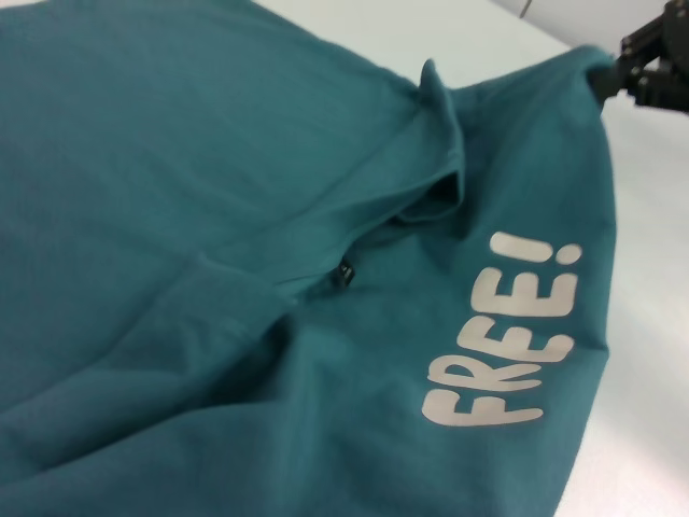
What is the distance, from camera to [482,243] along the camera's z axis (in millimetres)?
405

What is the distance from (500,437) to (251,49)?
350 mm

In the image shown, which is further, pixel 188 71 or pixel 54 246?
pixel 188 71

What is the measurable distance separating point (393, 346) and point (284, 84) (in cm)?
24.0

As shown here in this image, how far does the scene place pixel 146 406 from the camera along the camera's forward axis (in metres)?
0.269

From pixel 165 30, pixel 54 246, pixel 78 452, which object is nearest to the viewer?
pixel 78 452

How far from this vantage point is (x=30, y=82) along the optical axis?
0.401 m

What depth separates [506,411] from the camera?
0.329 m

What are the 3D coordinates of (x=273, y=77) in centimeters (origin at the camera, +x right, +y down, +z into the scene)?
(-4.8, -13.9, 49.2)

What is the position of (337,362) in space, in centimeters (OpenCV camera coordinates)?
(0.0, 4.8, 31.8)

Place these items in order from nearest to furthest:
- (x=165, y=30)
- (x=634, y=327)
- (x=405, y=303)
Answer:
(x=405, y=303) < (x=634, y=327) < (x=165, y=30)

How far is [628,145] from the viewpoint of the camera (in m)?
0.618

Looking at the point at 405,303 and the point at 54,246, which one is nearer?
the point at 54,246

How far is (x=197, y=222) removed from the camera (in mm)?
359

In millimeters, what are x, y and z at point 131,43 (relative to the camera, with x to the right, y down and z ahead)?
(-144, -154, 465)

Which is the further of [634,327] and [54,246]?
[634,327]

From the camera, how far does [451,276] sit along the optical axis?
0.392 m

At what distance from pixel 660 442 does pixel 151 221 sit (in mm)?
299

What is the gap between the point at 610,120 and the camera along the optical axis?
65.0 centimetres

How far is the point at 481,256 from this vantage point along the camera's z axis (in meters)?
0.401

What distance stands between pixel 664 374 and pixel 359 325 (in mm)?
198

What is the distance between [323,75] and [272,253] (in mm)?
220

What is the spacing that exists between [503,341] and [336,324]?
0.099m
